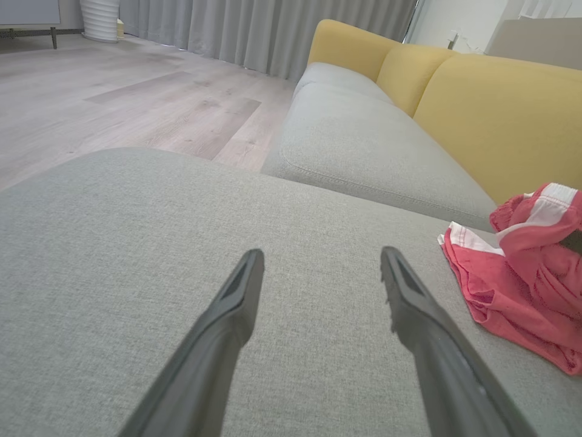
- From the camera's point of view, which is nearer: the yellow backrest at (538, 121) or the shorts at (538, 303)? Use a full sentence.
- Of the two, the yellow backrest at (538, 121) and the shorts at (538, 303), the one nearest the camera is the shorts.
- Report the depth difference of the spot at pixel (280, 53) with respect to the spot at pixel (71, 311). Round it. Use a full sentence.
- Depth-wise, the spot at pixel (280, 53) exceeds the spot at pixel (71, 311) by 326 centimeters.
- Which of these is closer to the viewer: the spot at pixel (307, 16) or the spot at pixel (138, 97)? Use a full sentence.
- The spot at pixel (307, 16) and the spot at pixel (138, 97) differ in depth, and the closer of them is the spot at pixel (138, 97).
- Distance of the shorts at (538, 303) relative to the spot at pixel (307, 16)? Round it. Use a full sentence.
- The direct distance between the spot at pixel (307, 16) and the shorts at (538, 303) works out to 376 centimeters.
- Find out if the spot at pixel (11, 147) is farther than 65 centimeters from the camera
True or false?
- True
